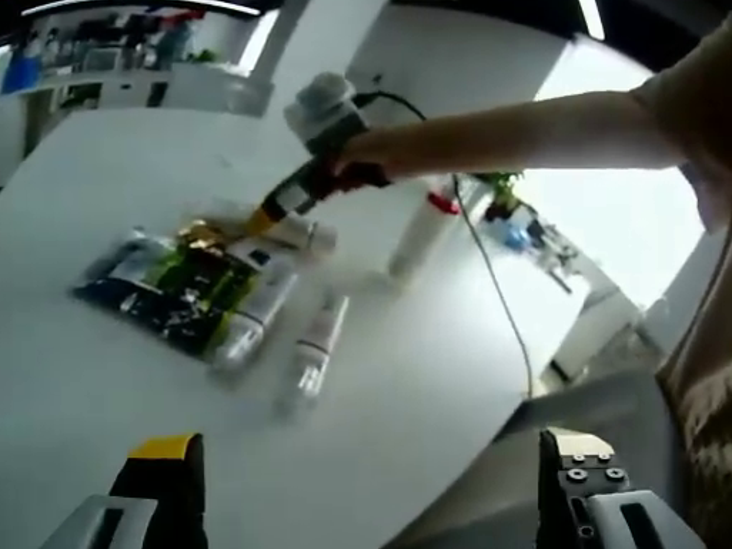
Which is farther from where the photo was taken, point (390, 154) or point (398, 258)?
point (398, 258)

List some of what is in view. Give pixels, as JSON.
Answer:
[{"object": "white bench", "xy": [47, 384]}]

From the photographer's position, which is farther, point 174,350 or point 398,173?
point 398,173

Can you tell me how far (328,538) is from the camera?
0.128 m

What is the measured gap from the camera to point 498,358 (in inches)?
14.37

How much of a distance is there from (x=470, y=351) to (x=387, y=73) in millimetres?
3209

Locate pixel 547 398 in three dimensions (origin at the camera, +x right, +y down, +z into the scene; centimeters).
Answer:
(22.1, 14.3, 29.5)

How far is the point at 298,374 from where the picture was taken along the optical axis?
0.648 feet

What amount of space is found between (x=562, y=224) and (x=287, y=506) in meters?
2.465

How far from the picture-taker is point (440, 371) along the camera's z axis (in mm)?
297

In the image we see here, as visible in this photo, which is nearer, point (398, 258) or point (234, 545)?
point (234, 545)

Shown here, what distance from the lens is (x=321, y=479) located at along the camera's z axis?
0.528 feet

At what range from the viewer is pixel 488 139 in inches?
9.60

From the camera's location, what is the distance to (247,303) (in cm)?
22.2

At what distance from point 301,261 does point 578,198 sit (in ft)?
7.605

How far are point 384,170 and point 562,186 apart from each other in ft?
7.427

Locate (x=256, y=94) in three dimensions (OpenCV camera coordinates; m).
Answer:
(-0.977, -1.669, 2.280)

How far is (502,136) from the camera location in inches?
9.40
